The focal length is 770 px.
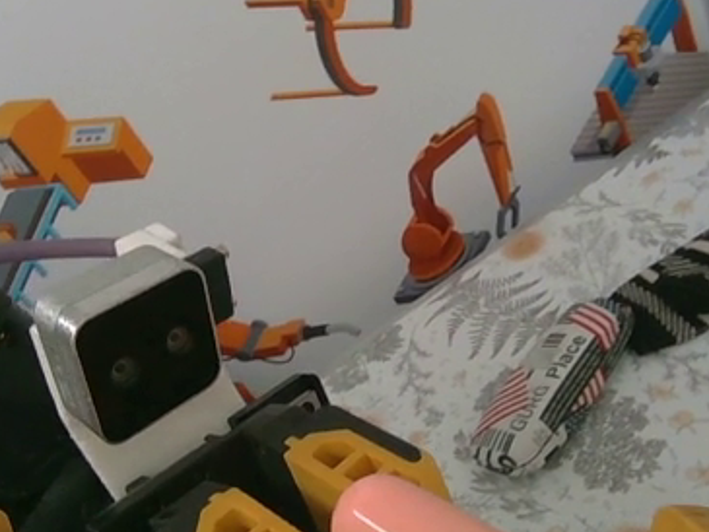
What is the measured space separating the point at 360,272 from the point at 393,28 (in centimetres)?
24.5

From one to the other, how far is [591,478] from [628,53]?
1.609ft

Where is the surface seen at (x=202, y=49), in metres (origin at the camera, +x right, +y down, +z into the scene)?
(-0.130, -0.186, 0.652)

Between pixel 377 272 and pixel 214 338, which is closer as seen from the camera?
pixel 214 338

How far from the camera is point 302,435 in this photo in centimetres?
22.6

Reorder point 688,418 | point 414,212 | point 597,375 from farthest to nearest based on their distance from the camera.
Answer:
point 414,212, point 597,375, point 688,418

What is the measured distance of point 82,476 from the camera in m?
0.272

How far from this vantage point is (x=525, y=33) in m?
0.759

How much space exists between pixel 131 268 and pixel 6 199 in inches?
19.42

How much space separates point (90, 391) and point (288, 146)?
1.765ft

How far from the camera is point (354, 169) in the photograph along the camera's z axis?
2.454 feet

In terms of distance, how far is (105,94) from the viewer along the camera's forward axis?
0.636m

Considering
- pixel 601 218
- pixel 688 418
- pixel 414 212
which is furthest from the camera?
pixel 414 212

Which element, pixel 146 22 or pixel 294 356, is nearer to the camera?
pixel 146 22

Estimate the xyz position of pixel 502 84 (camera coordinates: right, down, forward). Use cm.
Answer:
(14.7, -18.2, 77.2)

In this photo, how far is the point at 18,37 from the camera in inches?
23.45

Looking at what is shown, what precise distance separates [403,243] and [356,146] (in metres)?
0.121

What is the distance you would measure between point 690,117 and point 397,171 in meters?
0.292

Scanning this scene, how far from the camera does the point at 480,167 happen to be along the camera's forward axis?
0.800 meters

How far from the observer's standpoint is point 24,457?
0.880 feet

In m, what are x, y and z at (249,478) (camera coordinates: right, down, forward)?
(-0.032, 0.065, 0.234)

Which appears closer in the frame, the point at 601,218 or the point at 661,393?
the point at 661,393

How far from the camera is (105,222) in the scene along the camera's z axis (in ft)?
2.222
